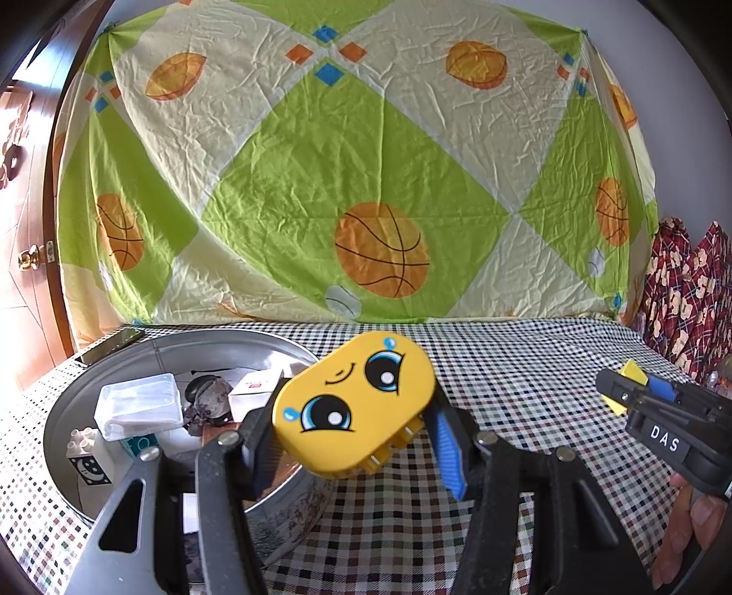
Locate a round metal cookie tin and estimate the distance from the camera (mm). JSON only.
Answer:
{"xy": [137, 361], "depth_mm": 250}

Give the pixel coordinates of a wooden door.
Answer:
(23, 274)

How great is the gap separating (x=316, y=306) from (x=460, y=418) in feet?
1.375

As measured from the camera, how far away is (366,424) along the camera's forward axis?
8.6cm

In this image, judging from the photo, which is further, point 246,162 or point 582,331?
point 582,331

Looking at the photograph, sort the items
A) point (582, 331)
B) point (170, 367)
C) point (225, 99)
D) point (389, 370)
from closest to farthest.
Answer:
1. point (389, 370)
2. point (170, 367)
3. point (225, 99)
4. point (582, 331)

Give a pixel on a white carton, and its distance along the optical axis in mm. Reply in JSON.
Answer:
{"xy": [254, 389], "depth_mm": 218}

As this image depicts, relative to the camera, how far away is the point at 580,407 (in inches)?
9.40

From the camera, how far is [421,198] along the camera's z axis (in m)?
0.408

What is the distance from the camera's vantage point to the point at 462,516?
148mm

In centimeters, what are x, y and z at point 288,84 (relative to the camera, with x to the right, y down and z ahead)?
(-11.1, -36.8, 33.0)

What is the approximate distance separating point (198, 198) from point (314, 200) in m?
0.205

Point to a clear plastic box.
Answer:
(137, 404)

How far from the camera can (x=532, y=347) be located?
1.293ft

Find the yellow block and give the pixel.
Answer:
[633, 372]

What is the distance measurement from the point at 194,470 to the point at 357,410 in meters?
0.057

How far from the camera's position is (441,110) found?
14.05 inches

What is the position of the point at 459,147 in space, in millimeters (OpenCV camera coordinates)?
(167, -271, 380)

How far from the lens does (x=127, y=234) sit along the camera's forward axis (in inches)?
15.28

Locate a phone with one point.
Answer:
(109, 345)

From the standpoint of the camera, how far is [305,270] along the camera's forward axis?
0.454 metres

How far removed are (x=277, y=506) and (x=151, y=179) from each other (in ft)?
1.823

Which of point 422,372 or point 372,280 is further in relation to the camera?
point 372,280
